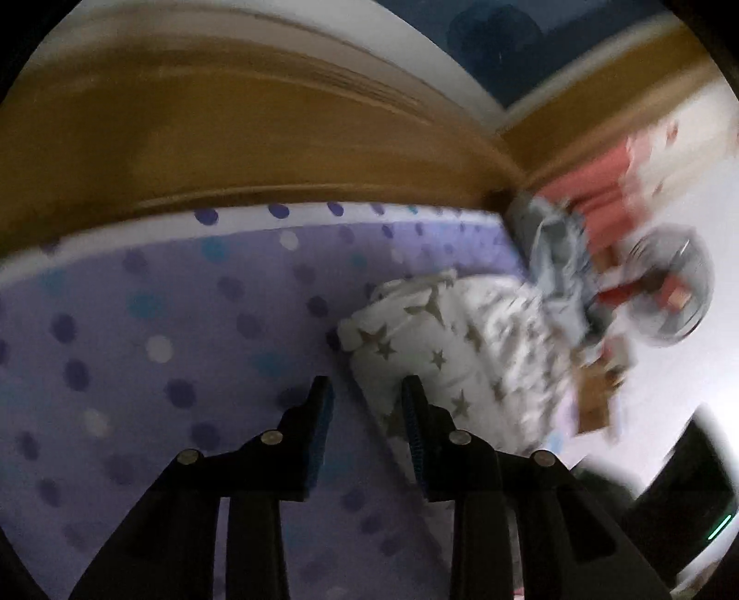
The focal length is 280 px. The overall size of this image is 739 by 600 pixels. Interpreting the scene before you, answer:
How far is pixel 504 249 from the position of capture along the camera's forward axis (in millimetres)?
371

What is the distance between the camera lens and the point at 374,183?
8.89 inches

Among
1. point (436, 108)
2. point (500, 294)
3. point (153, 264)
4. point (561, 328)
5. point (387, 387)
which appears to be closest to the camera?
point (153, 264)

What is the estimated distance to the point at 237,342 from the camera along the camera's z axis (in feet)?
0.382

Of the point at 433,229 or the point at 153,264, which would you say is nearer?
the point at 153,264

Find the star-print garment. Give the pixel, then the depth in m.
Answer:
[443, 337], 0.187 m

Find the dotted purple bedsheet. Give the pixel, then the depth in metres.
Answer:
(152, 323), 0.094 metres

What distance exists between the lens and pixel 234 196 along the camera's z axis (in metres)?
0.142

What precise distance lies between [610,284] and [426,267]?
1.125 meters

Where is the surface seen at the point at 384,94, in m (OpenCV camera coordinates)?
(0.010, -0.135, 0.139)

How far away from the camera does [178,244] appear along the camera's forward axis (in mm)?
111

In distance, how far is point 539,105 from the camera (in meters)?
0.339

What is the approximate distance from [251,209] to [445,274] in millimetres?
153

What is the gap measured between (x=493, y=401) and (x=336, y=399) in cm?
13.6

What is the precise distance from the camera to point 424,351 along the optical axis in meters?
0.172

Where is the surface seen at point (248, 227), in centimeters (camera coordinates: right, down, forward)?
(-6.4, -4.5, 13.9)

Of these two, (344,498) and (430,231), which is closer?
(344,498)

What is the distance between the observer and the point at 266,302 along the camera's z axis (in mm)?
133

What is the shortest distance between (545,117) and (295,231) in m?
0.506
